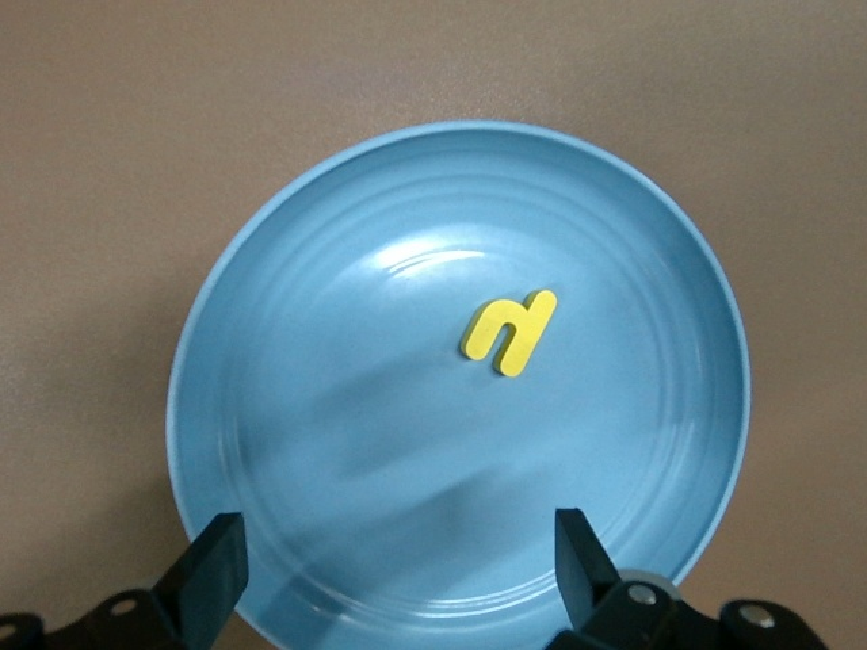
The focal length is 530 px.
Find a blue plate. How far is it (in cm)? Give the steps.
Location: (271, 406)
Edge pixels: (170, 385), (749, 385)
Span in pixels = 749 - 170 = 579 px
Physical span ≈ 19.4 cm
Depth = focal length * physical span / span in pixels = 530 * 19.4 / 579 = 17.8 cm
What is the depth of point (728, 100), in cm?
19.8
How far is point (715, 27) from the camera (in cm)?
19.3
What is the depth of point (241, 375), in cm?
17.3
